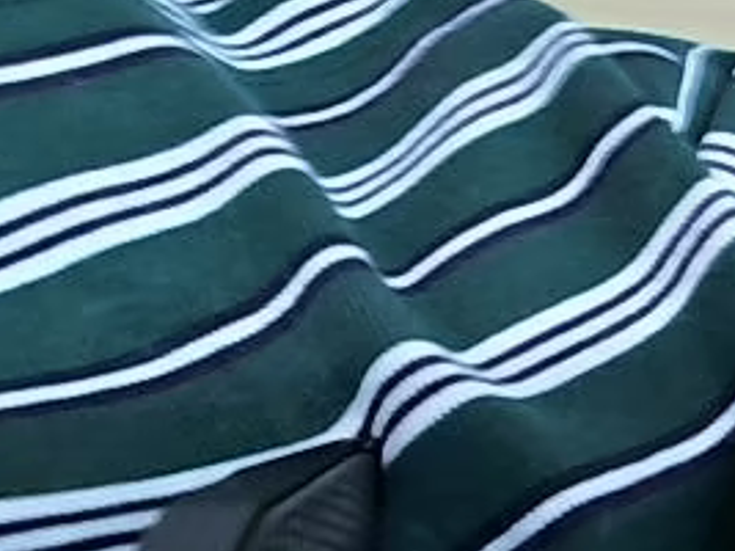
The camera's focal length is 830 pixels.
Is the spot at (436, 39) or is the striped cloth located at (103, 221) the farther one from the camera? I think the spot at (436, 39).
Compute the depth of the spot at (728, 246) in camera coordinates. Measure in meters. The depth is 0.112m.
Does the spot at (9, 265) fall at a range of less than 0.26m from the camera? Yes
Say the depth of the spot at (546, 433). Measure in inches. About 3.8in.
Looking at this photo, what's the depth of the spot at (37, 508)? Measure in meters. It's about 0.096m away.
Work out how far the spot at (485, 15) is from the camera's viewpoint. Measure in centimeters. Somewhere near 16.3cm.
